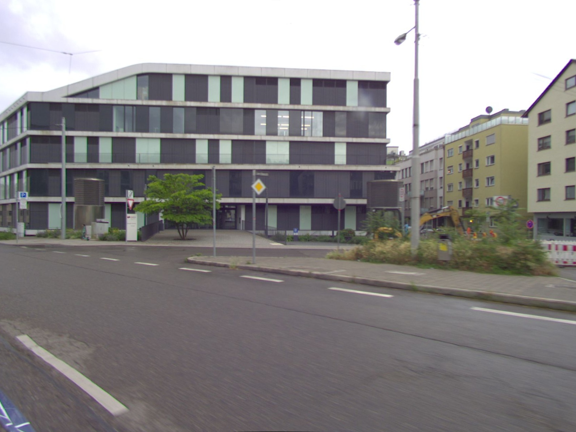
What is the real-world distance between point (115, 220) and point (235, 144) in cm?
1605

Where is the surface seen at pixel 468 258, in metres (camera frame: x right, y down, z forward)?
(6.06, 1.39, 12.21)

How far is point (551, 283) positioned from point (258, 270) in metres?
7.97

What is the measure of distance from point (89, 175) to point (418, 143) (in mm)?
37621

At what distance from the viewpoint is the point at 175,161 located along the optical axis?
4092cm

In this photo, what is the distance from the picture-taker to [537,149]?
40.9 m

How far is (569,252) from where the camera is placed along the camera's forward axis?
1623 cm

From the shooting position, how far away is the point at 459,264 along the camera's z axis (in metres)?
12.3

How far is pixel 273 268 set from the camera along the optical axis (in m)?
12.3

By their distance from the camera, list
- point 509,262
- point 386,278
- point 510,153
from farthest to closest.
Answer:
point 510,153
point 509,262
point 386,278

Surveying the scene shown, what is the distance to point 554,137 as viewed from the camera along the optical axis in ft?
127

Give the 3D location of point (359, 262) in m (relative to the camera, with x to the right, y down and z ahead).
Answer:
(2.92, 1.83, 14.75)

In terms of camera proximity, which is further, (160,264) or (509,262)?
(160,264)

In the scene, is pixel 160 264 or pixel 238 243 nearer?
pixel 160 264

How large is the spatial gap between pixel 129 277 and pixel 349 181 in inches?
1257

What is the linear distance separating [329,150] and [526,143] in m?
26.5

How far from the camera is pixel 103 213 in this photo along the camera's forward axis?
3413 centimetres

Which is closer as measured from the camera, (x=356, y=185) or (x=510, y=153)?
(x=356, y=185)

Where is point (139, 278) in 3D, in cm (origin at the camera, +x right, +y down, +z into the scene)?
(-450, 182, 1074)

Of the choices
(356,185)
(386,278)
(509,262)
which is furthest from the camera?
(356,185)

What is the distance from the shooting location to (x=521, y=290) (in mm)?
7929

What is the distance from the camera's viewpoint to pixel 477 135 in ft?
170

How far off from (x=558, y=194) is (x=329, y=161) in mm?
23907
